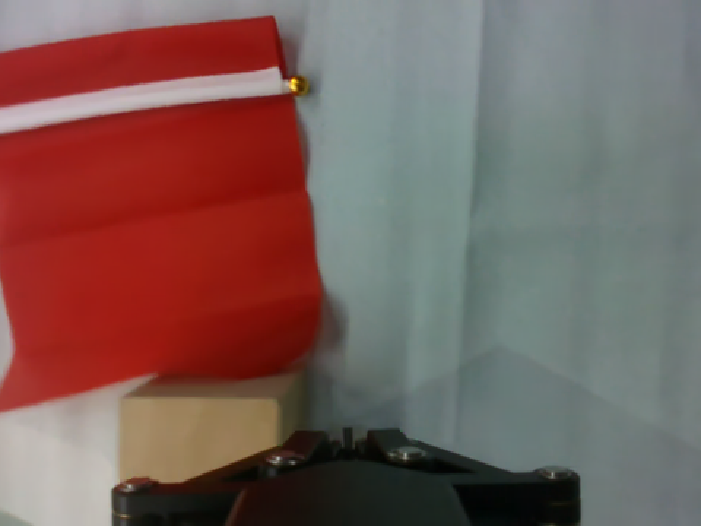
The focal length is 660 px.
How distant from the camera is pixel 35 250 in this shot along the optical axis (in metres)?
0.291

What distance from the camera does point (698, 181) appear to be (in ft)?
0.913

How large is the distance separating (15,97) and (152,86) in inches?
2.33

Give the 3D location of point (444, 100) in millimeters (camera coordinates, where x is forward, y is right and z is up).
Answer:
(282, 40, 70)

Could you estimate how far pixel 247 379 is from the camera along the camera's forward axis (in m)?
0.283

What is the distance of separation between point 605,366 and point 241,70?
0.656 feet

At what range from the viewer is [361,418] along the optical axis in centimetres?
29.1

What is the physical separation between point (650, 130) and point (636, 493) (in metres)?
0.156

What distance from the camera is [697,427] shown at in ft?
0.933

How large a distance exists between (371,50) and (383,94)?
0.019 metres

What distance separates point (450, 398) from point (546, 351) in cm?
4.6

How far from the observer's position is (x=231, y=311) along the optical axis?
289 mm

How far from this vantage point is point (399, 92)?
28.3 centimetres

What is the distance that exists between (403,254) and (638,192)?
4.06 inches

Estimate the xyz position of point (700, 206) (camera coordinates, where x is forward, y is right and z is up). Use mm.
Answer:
(279, 148, 24)

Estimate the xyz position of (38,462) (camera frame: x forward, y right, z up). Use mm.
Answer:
(298, -139, -89)

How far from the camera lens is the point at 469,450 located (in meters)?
0.289

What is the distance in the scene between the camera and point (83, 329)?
29.2cm
